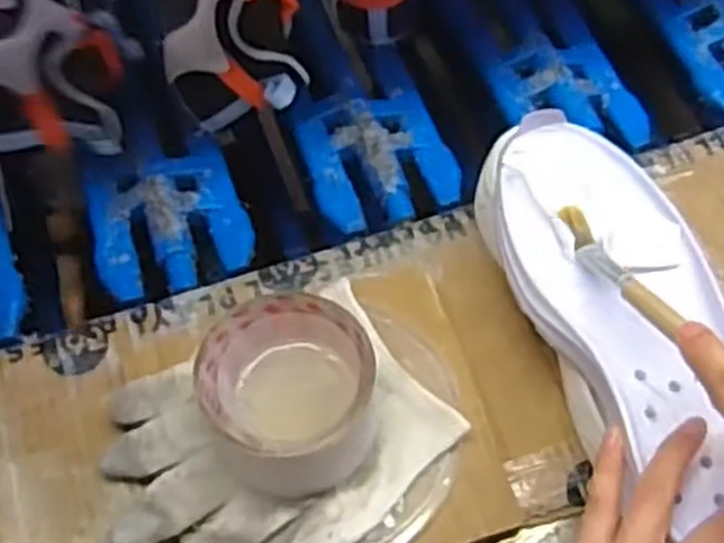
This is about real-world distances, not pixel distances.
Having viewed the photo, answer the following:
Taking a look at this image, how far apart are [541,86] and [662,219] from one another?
19.2 cm

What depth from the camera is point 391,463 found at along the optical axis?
1.432 ft

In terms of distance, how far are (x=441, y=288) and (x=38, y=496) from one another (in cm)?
23.5

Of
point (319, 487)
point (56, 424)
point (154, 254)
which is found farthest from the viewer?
point (154, 254)

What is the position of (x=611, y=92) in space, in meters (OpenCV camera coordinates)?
(0.177, -0.126, 0.622)

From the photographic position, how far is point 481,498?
0.436 m

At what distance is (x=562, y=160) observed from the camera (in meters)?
0.473

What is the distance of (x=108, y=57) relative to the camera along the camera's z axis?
59.9 cm

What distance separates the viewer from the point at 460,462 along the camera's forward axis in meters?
0.440

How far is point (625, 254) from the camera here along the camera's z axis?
453 millimetres

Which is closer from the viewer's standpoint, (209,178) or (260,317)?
(260,317)

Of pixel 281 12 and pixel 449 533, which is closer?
pixel 449 533

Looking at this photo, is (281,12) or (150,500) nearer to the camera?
(150,500)

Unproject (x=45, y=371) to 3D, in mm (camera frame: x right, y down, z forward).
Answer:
(-167, 54, 487)

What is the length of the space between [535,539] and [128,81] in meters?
0.392

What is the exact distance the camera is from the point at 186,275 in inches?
21.87

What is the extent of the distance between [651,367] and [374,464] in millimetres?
144

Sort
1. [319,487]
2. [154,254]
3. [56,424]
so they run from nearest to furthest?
[319,487], [56,424], [154,254]

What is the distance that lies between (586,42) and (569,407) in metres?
0.316

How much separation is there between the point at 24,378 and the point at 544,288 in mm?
279

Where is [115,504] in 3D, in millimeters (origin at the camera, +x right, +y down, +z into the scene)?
(-122, 117, 449)

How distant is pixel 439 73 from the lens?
91.9cm

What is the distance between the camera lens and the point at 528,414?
18.38 inches
